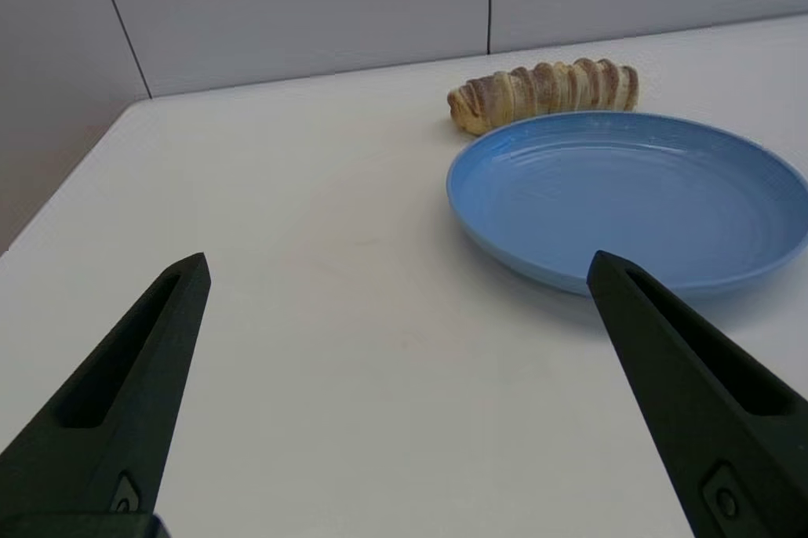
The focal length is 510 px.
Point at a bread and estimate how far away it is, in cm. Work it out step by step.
Pixel: (501, 99)
Edge pixels: (450, 108), (637, 78)
Span in pixels = sqrt((637 - 450)^2 + (108 - 78)^2) = 189 px
Real span ≈ 14.8 cm
Depth = focal length * real span / span in pixels = 510 * 14.8 / 189 = 39.9 cm
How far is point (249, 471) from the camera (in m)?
0.221
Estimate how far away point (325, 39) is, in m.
0.571
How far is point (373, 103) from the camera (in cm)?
51.4
